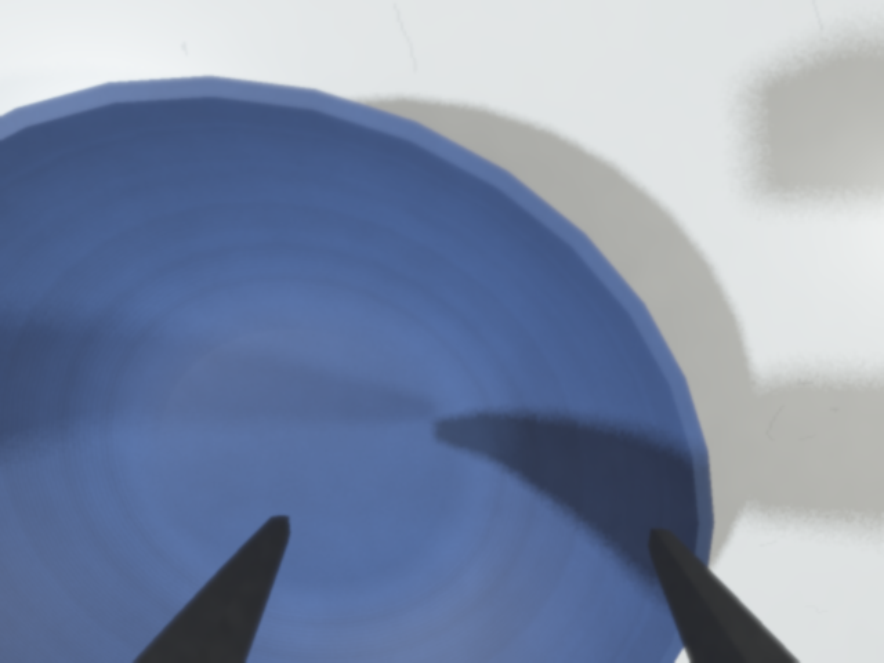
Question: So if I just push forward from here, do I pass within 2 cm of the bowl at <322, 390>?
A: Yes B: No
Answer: B

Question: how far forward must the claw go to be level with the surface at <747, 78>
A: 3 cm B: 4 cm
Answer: B

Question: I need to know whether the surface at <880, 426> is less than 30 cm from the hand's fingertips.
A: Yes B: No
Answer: A

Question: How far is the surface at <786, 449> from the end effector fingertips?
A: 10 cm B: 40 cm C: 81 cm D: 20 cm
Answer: A

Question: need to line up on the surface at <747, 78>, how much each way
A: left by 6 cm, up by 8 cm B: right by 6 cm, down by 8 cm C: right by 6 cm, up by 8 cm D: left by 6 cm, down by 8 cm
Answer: C

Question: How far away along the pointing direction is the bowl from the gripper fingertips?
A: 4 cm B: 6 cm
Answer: A

